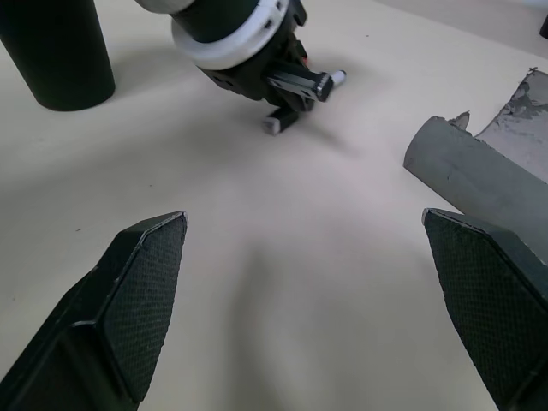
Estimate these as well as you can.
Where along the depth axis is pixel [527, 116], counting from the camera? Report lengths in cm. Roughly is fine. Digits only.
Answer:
25
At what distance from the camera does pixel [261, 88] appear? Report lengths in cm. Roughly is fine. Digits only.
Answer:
21
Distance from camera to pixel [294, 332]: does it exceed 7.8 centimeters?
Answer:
Yes
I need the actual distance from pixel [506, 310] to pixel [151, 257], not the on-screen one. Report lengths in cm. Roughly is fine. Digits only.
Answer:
7
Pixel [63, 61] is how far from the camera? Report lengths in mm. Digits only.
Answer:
229
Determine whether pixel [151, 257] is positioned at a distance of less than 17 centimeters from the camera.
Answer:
Yes
